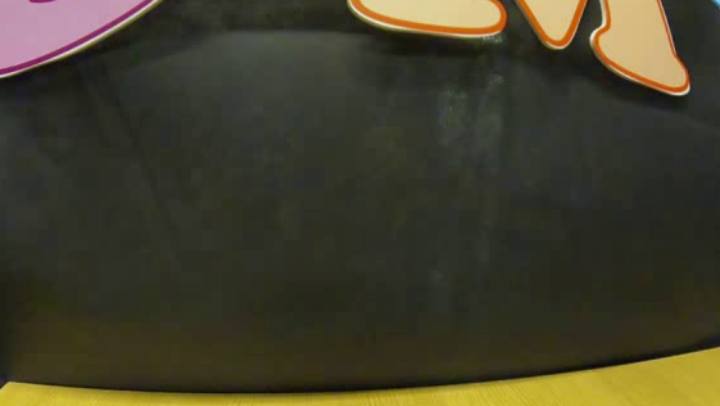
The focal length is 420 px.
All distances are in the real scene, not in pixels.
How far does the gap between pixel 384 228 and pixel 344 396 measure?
159mm

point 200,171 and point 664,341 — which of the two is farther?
point 664,341

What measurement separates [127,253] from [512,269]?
0.282 m

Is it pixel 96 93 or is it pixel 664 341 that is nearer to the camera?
pixel 96 93

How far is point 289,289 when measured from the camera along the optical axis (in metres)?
0.274

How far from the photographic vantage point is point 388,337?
0.289 meters

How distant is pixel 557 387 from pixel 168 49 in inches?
17.08

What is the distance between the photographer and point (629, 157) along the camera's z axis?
0.288 m

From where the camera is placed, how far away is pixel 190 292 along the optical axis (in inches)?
10.46

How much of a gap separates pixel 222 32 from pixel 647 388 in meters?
0.481

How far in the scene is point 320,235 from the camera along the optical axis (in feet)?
0.891

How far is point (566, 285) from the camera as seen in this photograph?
0.298 metres

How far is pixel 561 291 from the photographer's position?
29.8 cm

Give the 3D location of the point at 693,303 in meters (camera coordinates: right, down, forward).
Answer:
(0.357, 0.093, 0.322)

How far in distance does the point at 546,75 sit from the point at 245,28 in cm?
21.0

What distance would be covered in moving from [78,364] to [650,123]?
21.10 inches

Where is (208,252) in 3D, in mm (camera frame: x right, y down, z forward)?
(-103, 33, 264)

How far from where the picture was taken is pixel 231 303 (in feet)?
0.888

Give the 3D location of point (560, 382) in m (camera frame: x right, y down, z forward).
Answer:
(0.183, 0.174, 0.304)

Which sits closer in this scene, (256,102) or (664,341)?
(256,102)

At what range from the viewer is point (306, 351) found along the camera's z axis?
284 millimetres
